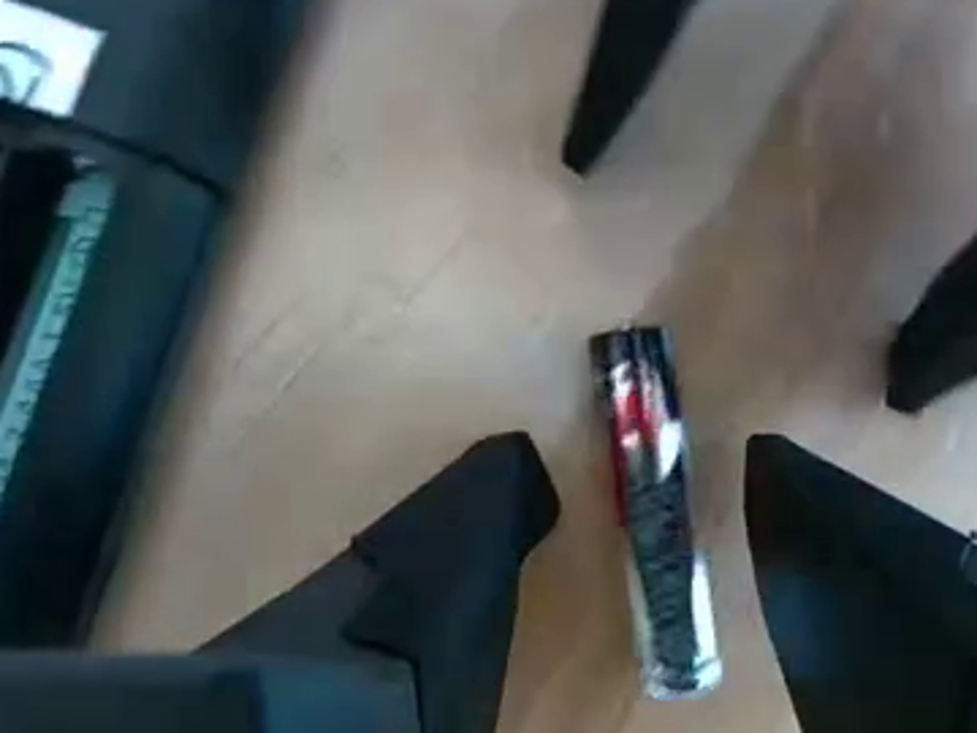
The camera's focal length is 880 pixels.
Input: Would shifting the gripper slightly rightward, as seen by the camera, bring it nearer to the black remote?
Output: no
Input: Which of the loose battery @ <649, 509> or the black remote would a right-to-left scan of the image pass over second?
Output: the black remote
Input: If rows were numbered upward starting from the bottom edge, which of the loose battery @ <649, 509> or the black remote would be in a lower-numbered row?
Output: the loose battery
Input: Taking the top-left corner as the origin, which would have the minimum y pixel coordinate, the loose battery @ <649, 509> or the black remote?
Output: the black remote
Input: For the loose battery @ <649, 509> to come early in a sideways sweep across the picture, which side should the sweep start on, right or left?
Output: right
